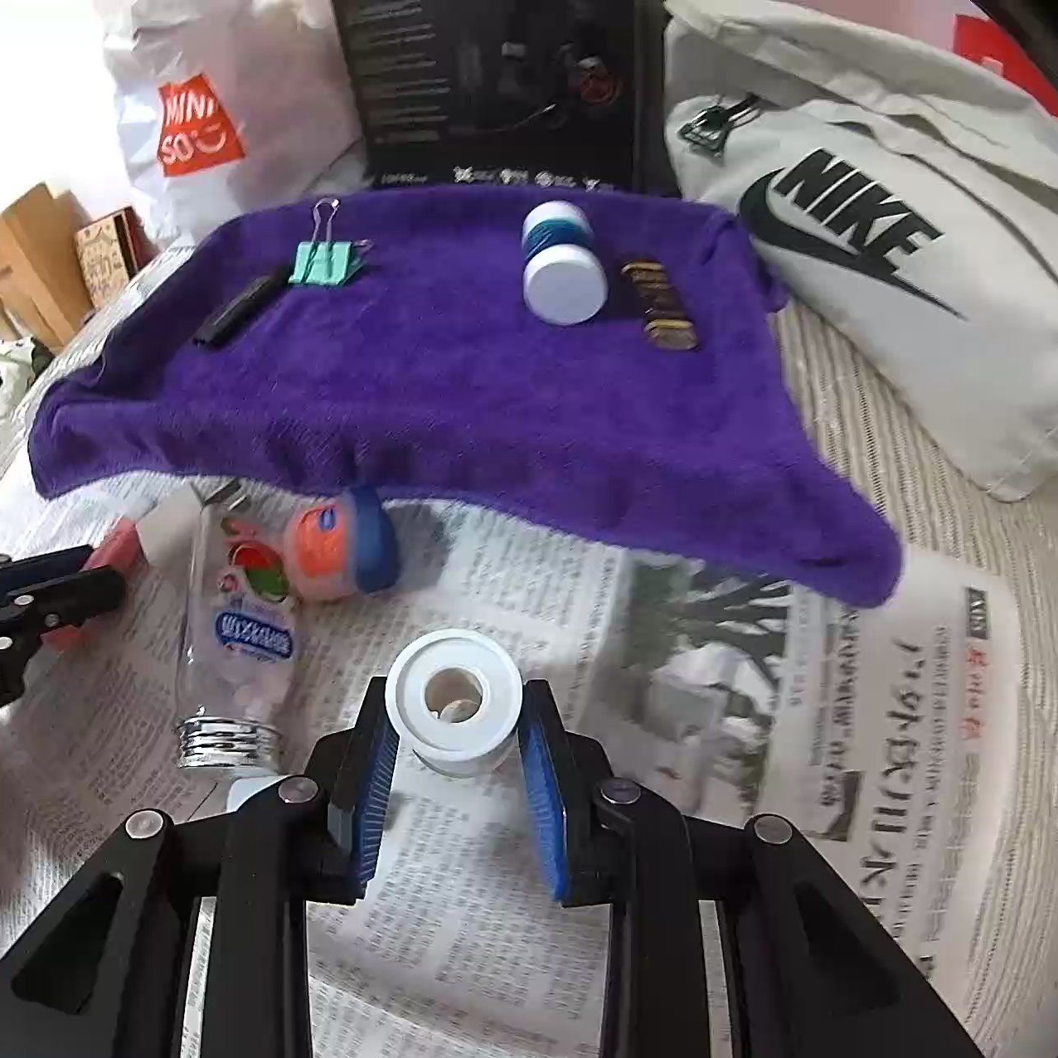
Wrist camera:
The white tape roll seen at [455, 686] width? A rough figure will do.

27 mm

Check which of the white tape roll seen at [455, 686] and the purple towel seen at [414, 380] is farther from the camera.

the purple towel

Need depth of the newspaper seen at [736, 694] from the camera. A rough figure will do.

133 mm

